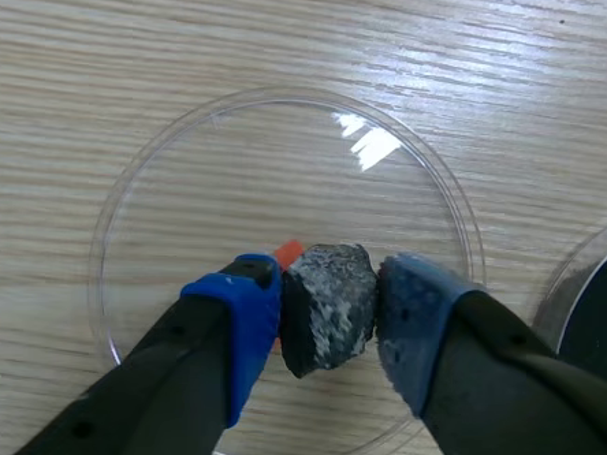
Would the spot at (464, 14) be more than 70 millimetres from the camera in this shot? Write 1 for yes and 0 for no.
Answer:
1
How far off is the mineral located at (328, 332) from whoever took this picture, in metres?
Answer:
0.13 metres
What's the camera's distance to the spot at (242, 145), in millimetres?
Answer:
138 millimetres
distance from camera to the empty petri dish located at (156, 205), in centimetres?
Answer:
13 centimetres
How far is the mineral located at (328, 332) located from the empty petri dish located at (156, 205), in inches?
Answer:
2 inches
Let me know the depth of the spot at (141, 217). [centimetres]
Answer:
13 centimetres
